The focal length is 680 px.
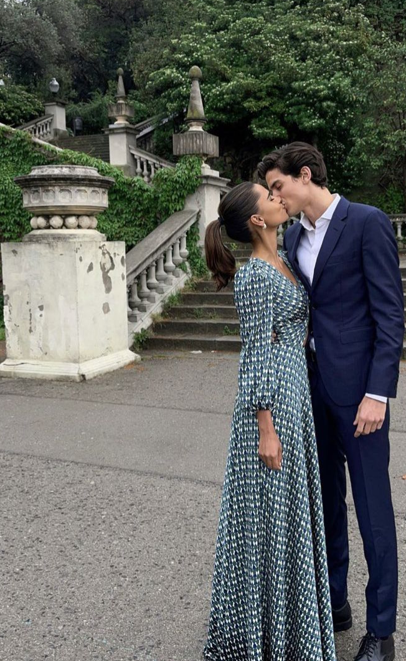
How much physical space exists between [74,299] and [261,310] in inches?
196

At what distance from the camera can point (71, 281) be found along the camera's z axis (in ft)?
23.1

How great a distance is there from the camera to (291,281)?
2.44 meters

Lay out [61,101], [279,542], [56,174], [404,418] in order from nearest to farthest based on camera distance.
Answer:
[279,542]
[404,418]
[56,174]
[61,101]

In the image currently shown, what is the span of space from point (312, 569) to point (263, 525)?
23cm

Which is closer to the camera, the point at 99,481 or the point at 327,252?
the point at 327,252

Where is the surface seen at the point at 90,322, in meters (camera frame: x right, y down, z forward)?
(-1.20, -0.09, 7.24)

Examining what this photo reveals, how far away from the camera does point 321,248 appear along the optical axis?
246 cm

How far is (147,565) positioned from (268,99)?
52.2ft

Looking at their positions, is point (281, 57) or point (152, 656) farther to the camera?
point (281, 57)

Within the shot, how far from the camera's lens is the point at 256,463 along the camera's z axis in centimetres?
241

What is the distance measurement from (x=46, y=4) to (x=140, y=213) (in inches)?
843

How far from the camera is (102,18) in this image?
33.0 meters

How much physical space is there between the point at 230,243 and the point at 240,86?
800 cm

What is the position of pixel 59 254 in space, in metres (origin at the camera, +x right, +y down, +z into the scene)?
(-1.49, -0.79, 7.03)

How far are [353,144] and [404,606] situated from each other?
15835 mm

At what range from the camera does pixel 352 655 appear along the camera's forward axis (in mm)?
2569

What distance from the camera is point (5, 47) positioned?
26.9m

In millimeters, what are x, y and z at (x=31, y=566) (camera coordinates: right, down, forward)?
(-834, 1148, 3285)

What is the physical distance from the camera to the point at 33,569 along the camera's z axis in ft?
10.7

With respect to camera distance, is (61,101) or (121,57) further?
(121,57)

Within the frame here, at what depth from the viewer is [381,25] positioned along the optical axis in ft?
65.7

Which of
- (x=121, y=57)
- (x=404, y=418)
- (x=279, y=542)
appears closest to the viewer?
(x=279, y=542)
